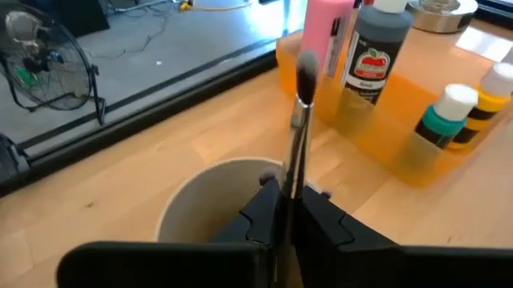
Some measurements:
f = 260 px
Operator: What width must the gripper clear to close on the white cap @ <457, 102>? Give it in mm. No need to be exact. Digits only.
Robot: 26
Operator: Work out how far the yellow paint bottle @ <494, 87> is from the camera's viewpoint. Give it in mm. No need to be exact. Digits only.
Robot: 247
